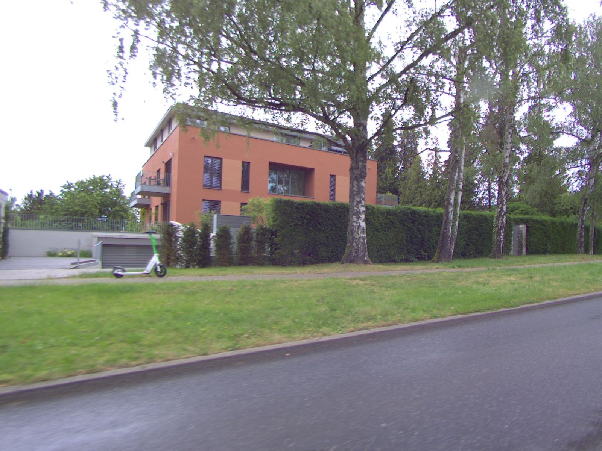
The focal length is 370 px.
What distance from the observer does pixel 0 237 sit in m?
17.4

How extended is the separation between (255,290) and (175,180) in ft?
65.9

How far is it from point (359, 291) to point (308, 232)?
26.4 ft

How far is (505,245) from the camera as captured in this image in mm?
23380

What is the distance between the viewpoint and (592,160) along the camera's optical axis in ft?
88.3

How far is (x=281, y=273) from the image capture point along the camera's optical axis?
33.6 feet

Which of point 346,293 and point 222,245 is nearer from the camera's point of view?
point 346,293

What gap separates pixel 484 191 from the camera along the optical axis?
33.5m

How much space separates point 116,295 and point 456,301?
6197 millimetres

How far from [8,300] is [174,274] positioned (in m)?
3.55

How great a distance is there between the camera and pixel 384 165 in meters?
45.1

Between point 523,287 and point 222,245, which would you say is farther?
point 222,245

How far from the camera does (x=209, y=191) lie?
87.1 ft

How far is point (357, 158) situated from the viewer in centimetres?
1398

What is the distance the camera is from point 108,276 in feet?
29.8

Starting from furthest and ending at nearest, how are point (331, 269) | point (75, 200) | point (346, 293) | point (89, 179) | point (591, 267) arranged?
point (89, 179) > point (75, 200) > point (591, 267) > point (331, 269) > point (346, 293)

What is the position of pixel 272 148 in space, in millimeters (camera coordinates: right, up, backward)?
(-2193, 5817, -29207)

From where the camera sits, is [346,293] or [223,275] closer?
[346,293]

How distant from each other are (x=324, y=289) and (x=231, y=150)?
21767mm

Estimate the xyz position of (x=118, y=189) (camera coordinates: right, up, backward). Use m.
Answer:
(-22.96, 4.38, -47.59)

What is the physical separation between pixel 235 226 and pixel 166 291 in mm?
10326

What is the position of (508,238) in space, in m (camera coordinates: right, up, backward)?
(13.51, -0.83, -23.60)

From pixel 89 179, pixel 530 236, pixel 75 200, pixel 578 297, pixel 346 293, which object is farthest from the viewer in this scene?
pixel 89 179
